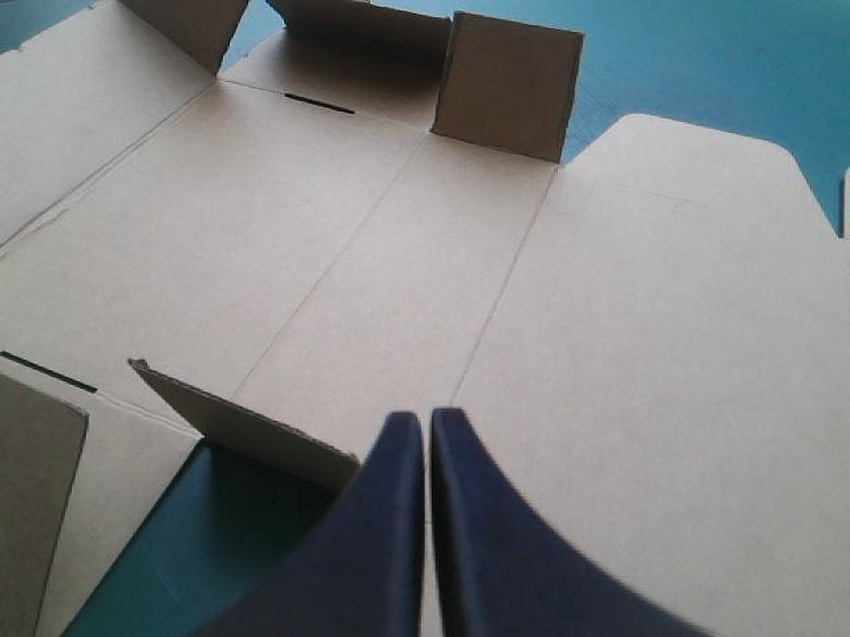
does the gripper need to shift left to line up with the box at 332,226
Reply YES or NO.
YES.
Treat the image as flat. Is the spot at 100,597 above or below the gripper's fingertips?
In the image, the spot at 100,597 is below the gripper's fingertips.
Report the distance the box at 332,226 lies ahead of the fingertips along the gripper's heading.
The box at 332,226 is 29.6 centimeters ahead.
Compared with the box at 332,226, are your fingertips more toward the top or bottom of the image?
The fingertips are closer to the bottom edge than the box at 332,226.
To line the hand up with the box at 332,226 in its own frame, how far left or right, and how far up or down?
Go 5.4 centimeters to the left and 3.8 centimeters down.
